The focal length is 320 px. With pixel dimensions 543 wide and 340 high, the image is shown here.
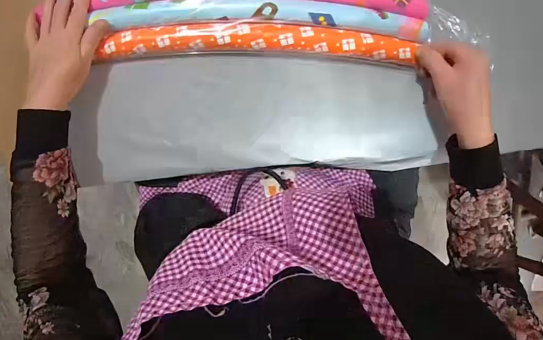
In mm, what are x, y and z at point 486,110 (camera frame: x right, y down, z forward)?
(212, -66, 269)

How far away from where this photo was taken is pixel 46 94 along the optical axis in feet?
0.930

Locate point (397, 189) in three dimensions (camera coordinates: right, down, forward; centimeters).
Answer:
(19.5, 2.8, 47.3)

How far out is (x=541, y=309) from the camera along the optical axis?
1111mm

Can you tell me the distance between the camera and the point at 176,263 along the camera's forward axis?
0.244 metres

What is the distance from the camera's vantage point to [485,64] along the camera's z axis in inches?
10.55

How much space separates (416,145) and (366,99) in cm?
9.8

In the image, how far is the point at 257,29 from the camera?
0.311m

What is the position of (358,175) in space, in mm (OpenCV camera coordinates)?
(117, 6, 425)

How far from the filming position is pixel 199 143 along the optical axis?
37.8 cm

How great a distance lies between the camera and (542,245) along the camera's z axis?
35.95 inches

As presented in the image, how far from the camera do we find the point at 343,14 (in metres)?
0.308

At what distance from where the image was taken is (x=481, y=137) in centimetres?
27.1
